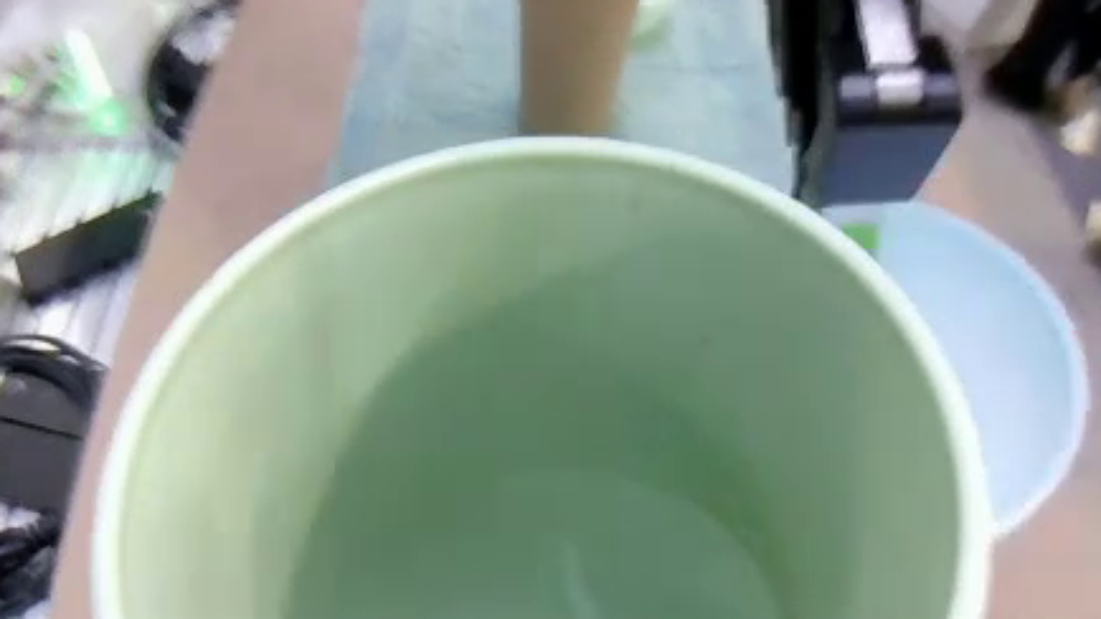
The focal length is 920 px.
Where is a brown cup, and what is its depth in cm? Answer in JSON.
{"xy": [569, 77], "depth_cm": 56.7}
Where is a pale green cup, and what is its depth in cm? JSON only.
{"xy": [541, 554], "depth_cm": 17.3}
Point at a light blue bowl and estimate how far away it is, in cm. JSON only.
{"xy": [1003, 325], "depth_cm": 22.8}
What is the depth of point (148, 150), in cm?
80.9
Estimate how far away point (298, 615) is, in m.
0.138
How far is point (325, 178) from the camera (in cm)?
60.4
